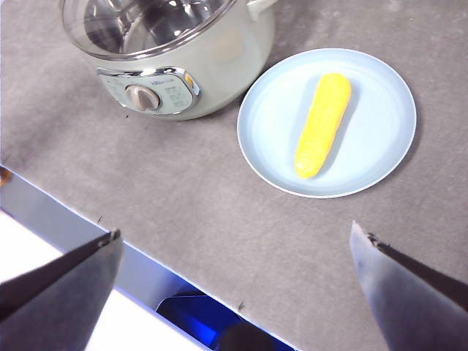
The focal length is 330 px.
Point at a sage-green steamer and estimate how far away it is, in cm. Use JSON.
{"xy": [220, 51], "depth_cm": 36.1}
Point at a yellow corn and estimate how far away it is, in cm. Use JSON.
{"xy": [322, 123], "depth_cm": 36.3}
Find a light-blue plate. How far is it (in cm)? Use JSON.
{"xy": [262, 124], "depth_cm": 42.0}
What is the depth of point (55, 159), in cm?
49.4
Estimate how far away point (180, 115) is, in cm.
42.8
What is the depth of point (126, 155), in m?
0.464
